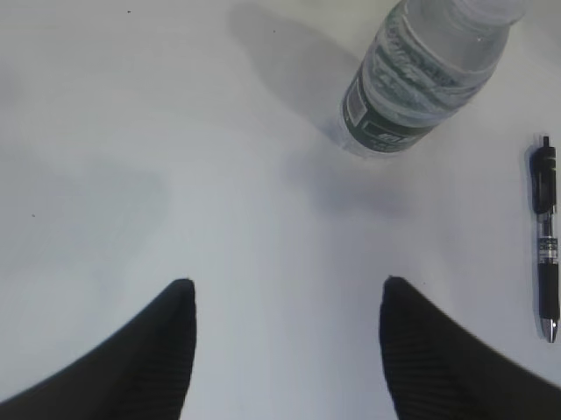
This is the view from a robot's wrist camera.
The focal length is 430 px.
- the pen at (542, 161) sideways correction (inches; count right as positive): 7
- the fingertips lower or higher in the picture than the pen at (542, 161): lower
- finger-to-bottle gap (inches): 5
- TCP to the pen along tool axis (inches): 8
